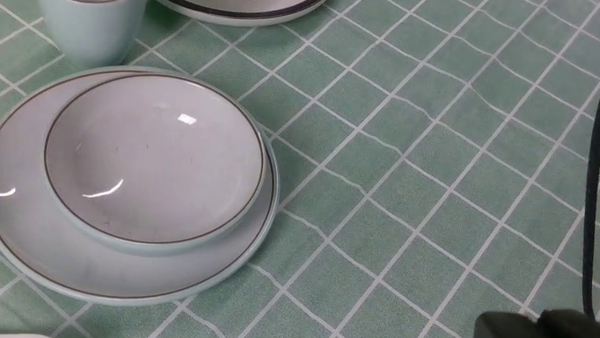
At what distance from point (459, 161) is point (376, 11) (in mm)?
164

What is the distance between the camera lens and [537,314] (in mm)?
448

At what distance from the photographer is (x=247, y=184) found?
41.7 cm

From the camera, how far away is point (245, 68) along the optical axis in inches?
21.01

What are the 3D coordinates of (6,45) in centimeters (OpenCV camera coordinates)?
(-21.1, -8.8, 50.1)

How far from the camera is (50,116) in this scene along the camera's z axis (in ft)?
1.476

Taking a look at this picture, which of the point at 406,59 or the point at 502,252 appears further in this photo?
the point at 406,59

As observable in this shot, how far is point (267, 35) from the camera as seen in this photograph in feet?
1.839

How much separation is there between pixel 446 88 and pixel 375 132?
3.19 inches

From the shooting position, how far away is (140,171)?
1.459 ft

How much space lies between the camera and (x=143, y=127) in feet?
1.507

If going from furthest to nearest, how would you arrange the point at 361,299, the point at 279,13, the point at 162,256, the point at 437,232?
the point at 279,13
the point at 437,232
the point at 361,299
the point at 162,256

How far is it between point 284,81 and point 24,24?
0.197 m

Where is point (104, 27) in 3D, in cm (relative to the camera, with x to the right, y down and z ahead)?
(-12.8, -9.3, 46.0)

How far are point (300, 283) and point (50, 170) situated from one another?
160 millimetres

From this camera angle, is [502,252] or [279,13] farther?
[279,13]

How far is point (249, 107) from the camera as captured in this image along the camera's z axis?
1.674 ft

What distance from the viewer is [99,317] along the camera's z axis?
0.389 metres

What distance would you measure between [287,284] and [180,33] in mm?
228

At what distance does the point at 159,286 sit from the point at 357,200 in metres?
0.150

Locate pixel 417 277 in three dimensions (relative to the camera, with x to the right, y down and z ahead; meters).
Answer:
(0.073, 0.068, 0.447)

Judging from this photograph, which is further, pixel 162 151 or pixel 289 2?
pixel 289 2

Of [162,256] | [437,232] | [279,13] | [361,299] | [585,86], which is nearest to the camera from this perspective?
[162,256]
